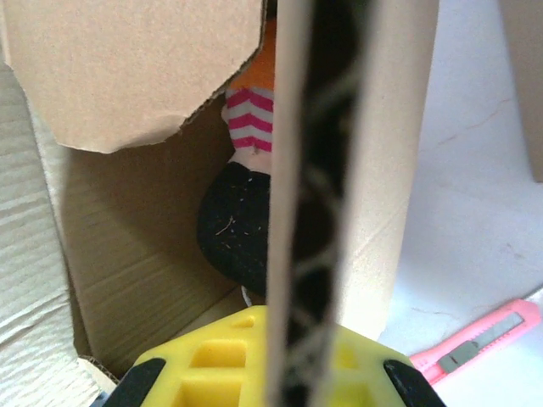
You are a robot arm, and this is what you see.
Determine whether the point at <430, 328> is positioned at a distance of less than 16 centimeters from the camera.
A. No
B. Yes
A
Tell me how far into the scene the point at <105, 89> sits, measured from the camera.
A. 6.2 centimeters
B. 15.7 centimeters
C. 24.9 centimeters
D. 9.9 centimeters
D
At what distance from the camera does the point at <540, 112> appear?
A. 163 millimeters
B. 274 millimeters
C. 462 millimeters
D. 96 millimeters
B
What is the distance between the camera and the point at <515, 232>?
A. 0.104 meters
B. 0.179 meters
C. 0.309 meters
C
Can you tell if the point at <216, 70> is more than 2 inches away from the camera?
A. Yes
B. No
A
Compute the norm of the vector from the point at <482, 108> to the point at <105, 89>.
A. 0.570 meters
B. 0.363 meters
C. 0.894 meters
B
